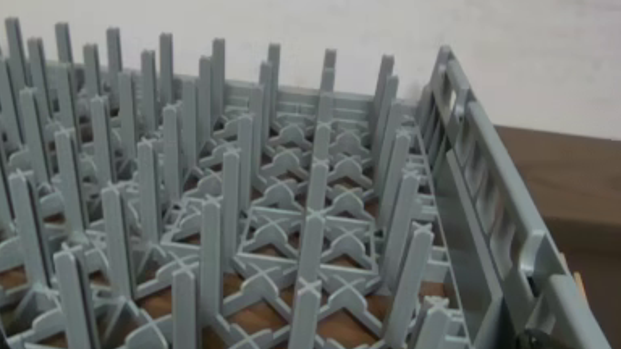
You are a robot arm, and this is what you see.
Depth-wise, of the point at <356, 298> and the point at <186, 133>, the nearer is the point at <356, 298>.
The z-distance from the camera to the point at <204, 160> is 454 millimetres.
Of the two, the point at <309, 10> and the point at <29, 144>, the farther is the point at <309, 10>.
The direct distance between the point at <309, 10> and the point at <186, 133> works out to 222 millimetres.
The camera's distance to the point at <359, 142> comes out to 511 millimetres.
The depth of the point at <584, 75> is 587 millimetres.
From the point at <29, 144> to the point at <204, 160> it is 143 millimetres.
